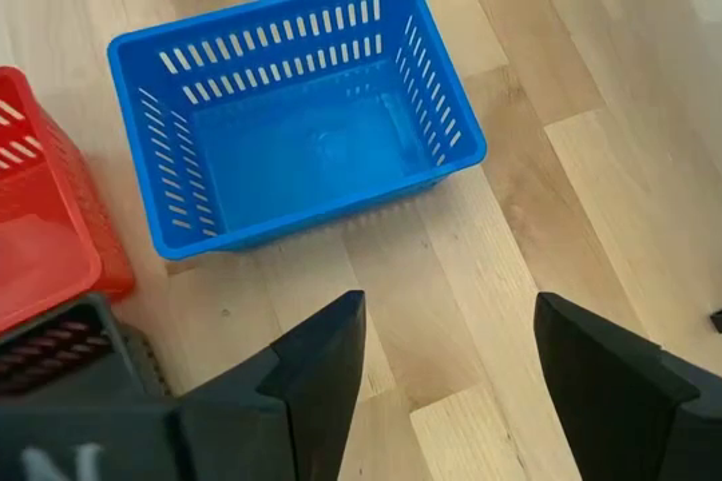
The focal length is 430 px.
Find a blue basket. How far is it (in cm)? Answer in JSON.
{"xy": [298, 114], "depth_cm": 25.9}
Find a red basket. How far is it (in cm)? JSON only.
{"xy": [55, 258], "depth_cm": 23.0}
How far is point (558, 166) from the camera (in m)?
0.265
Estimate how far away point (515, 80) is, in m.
0.276
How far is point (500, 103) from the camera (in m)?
0.272
